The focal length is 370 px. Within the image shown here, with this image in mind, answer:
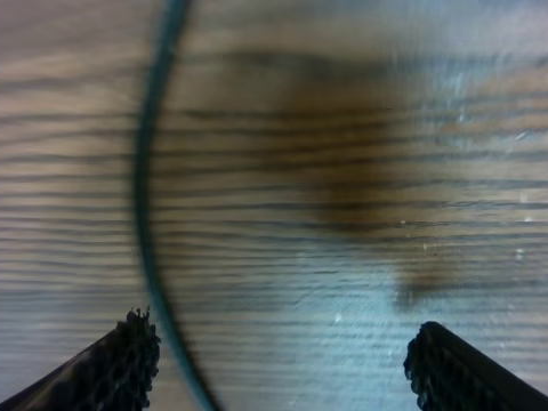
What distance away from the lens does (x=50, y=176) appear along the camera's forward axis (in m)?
0.118

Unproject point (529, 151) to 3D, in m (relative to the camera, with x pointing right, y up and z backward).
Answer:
(0.063, 0.013, -0.088)

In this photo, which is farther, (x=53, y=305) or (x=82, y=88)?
(x=53, y=305)

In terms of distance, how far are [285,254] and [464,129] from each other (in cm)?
5.9

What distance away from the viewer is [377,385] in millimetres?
118

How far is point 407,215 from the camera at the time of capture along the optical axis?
99 mm

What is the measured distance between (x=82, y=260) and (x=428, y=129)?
0.374 ft

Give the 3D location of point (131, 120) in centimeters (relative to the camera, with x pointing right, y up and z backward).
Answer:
(-4.0, 2.4, -10.7)

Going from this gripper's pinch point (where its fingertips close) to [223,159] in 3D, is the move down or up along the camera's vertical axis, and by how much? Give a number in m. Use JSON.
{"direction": "up", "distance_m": 0.047}

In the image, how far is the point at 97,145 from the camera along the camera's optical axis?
111 millimetres

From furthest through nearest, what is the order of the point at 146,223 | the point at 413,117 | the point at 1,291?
the point at 1,291 > the point at 146,223 > the point at 413,117

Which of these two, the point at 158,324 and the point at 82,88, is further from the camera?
the point at 158,324

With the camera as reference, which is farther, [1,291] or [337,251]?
[1,291]

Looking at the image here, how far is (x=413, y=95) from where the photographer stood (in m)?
0.090

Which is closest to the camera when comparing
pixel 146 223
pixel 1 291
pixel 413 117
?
pixel 413 117

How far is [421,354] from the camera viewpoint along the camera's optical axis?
0.092m

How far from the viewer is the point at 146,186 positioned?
0.369ft

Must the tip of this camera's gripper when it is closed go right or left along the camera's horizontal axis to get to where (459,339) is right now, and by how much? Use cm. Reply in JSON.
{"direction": "right", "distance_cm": 3.6}

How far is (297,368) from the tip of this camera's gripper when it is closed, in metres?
0.033

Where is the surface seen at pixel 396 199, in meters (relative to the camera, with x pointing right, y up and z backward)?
(0.033, 0.002, -0.099)

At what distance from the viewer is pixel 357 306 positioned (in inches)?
4.35

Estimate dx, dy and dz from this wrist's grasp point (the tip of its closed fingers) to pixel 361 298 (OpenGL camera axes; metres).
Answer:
(0.022, 0.007, -0.015)

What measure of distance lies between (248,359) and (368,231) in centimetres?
6.0

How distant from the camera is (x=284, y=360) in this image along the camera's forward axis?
0.122 meters

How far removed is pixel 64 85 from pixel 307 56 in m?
0.070

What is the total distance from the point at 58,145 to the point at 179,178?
3.9 centimetres
